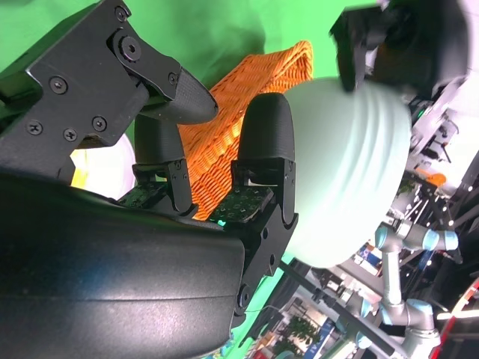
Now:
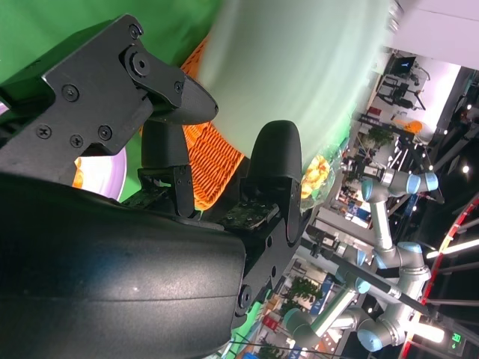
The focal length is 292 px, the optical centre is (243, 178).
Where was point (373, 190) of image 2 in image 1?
[386, 239]
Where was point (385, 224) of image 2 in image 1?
[395, 276]
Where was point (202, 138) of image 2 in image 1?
[217, 165]
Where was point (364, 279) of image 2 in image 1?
[366, 334]
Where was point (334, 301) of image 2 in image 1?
[332, 351]
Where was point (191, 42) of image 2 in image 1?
[221, 70]
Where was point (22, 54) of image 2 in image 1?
hidden
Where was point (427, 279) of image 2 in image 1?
[436, 345]
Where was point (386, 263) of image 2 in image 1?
[392, 319]
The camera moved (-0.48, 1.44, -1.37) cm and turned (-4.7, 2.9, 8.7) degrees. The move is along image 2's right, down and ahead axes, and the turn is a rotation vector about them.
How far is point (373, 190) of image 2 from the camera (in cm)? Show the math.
In image 1: (386, 239)
Lens distortion: small
Without the rotation = (386, 239) rotated by (4.7, -2.9, -8.7) degrees = (372, 193)
Shift in y = 193 - 190 = 3 px, too small to triangulate
Depth by eye ~ 142.0 cm
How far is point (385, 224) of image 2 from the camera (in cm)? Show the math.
In image 1: (395, 276)
Lens distortion: small
Without the rotation = (395, 276) rotated by (4.7, -2.9, -8.7) degrees = (384, 226)
Shift in y = 226 - 224 = 2 px, too small to triangulate
Depth by eye ~ 155.9 cm
